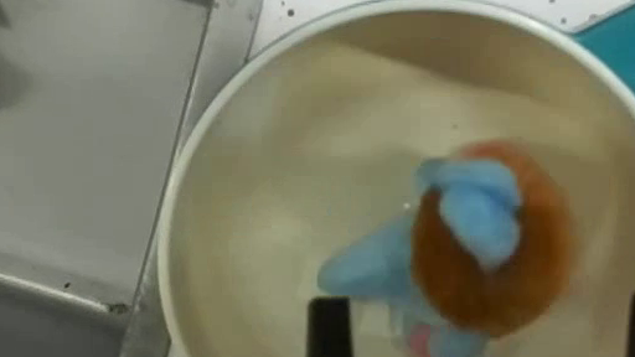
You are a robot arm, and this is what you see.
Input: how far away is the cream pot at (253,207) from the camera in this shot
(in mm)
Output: Approx. 257 mm.
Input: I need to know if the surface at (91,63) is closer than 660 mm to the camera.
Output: Yes.
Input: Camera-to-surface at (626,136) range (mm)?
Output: Approx. 211 mm.
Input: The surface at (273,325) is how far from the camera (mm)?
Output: Approx. 268 mm.
